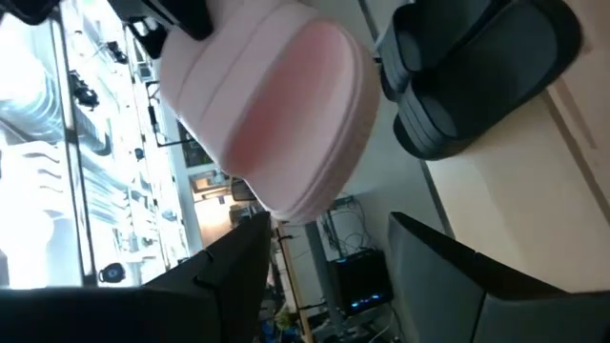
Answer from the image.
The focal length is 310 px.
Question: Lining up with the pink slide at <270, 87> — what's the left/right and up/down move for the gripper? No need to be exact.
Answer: left 3 cm; up 4 cm

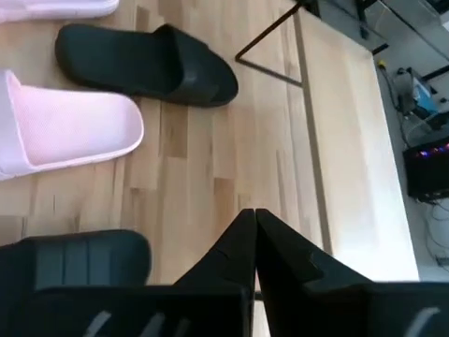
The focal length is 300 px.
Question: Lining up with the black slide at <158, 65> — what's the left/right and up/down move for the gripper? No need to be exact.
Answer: left 11 cm; up 4 cm

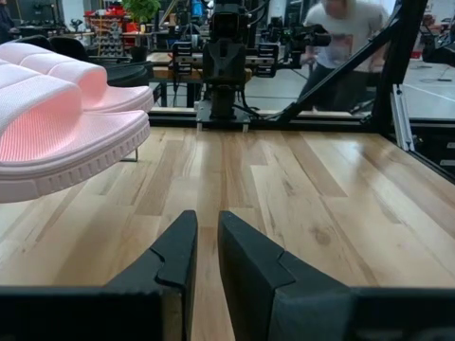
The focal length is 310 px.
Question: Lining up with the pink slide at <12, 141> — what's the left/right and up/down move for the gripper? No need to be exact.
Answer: left 10 cm; up 2 cm

